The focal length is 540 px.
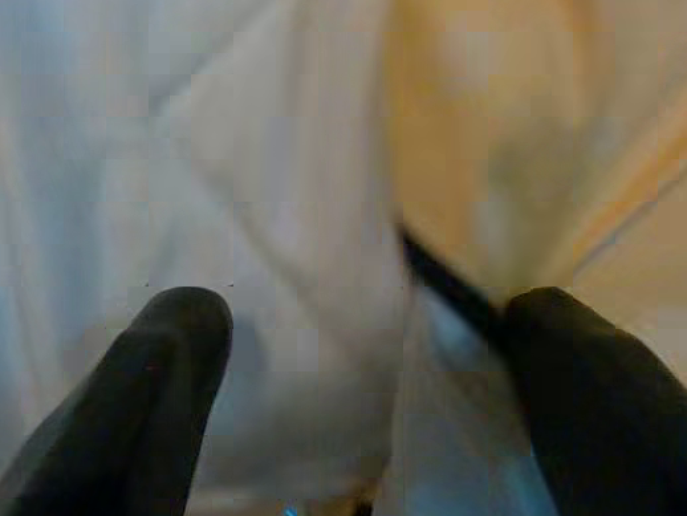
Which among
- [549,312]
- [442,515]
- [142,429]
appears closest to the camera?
[142,429]

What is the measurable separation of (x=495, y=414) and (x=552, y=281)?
28 mm

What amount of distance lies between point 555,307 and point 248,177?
0.209ft

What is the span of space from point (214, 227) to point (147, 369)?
0.159 ft

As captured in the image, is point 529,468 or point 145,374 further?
point 529,468

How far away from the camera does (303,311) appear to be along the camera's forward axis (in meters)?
0.116

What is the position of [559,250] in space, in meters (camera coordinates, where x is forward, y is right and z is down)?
(0.106, 0.042, -0.002)

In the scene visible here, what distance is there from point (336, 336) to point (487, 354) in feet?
0.111

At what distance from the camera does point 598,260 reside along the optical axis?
10.5cm

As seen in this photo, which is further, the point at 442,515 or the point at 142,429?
the point at 442,515

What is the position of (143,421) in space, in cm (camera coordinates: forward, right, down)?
(6.3, -2.4, 2.0)

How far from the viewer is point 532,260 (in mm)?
106

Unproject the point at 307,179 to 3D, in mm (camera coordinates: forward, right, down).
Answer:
(111, -8, -16)

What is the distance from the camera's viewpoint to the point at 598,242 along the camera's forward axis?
0.105m

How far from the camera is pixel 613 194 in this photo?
0.335ft

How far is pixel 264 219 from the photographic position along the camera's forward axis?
113 mm

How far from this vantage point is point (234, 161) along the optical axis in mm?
110

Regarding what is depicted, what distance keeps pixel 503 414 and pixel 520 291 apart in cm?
2.4

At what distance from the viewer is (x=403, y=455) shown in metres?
0.112

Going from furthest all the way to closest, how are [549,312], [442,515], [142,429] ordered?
1. [442,515]
2. [549,312]
3. [142,429]

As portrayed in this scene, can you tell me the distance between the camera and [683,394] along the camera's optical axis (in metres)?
0.067

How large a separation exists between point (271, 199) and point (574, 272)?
62mm

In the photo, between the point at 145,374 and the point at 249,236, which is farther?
the point at 249,236
